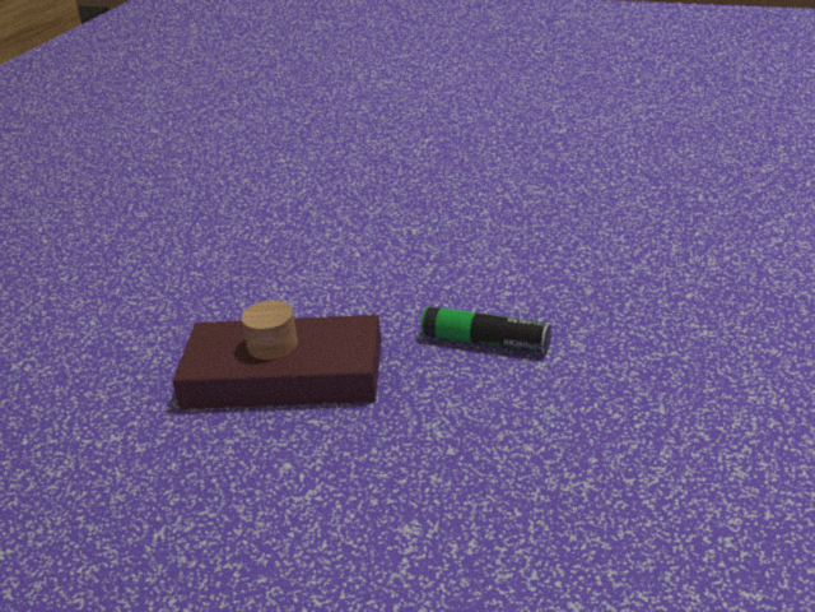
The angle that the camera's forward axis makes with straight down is 57 deg.
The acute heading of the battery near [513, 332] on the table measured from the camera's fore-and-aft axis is 67 deg.
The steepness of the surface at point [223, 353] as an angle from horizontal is 0 deg.
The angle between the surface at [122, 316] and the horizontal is 0 deg.
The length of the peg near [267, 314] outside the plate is 12 mm.
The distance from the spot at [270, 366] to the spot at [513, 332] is 81 mm.
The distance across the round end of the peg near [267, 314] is 17 mm.
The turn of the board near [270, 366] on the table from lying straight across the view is 2 deg.
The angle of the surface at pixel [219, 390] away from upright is 0 deg.
